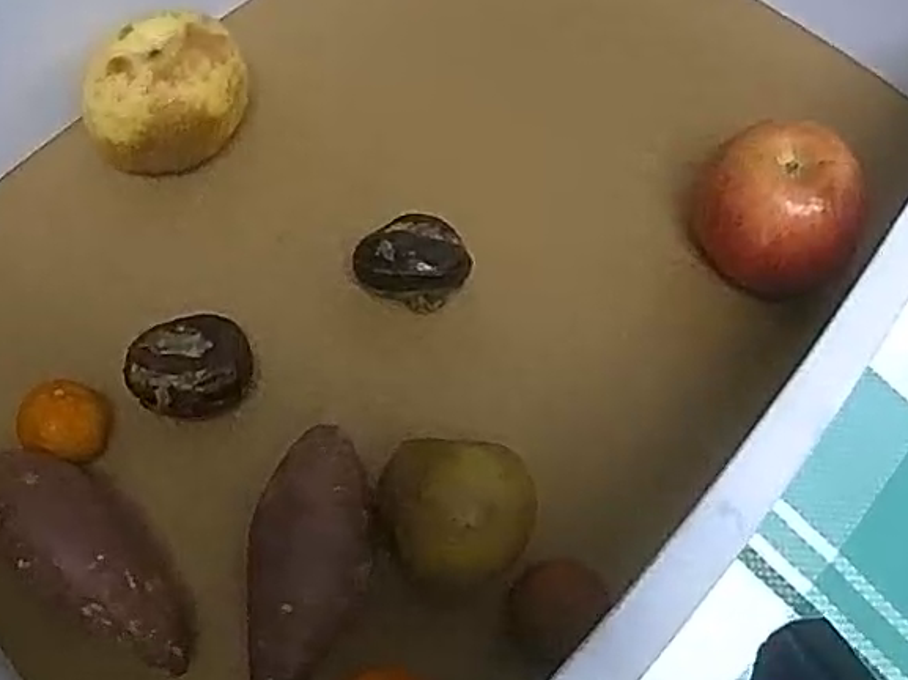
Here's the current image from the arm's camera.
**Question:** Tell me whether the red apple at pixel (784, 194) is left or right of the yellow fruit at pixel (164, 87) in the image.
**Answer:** right

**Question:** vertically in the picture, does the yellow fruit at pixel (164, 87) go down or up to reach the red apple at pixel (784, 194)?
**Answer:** down

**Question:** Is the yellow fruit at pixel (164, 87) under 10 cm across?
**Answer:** yes

